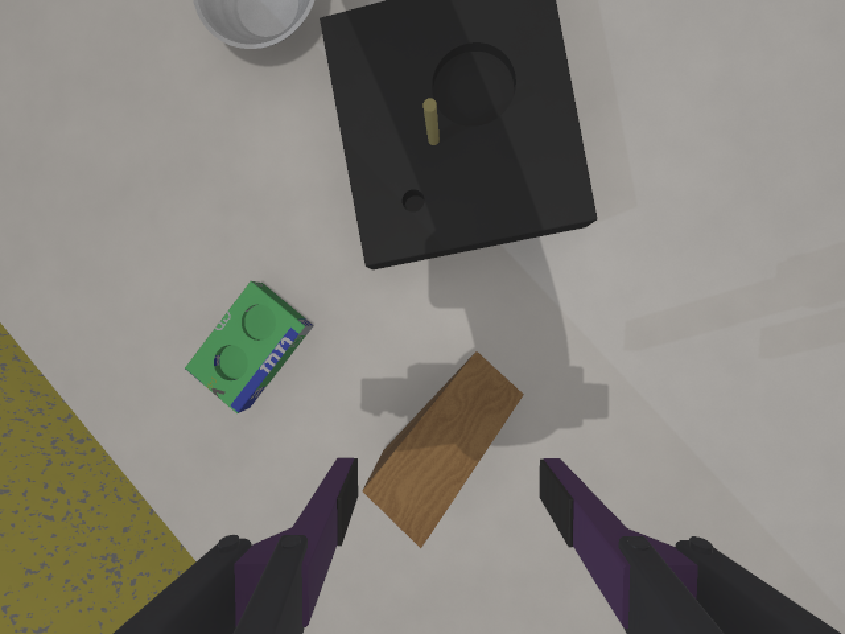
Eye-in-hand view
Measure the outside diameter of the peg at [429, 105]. 0.007 m.
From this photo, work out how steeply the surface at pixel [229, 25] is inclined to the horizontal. 43°.
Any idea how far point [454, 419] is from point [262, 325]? 0.134 m.
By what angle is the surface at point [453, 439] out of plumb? 58°.
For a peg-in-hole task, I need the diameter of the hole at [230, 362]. 0.023 m.
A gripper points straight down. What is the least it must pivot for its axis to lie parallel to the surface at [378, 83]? 90°.
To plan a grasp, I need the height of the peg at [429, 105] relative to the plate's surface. 0.036 m.
